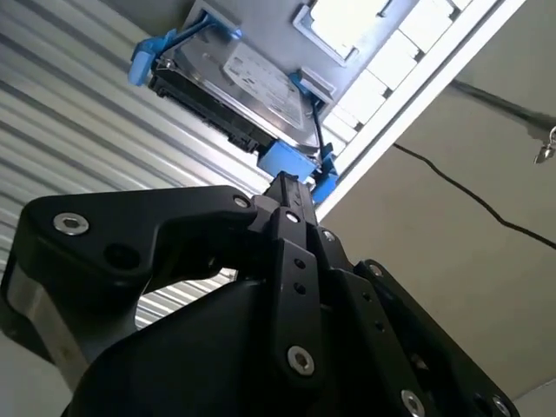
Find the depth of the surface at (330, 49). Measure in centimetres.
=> 28.3 centimetres
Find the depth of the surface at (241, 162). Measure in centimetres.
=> 35.4 centimetres
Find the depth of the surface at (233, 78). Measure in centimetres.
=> 19.1 centimetres
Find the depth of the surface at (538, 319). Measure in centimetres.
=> 177.6 centimetres
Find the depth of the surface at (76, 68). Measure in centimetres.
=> 30.5 centimetres
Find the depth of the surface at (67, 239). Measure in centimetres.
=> 6.8 centimetres
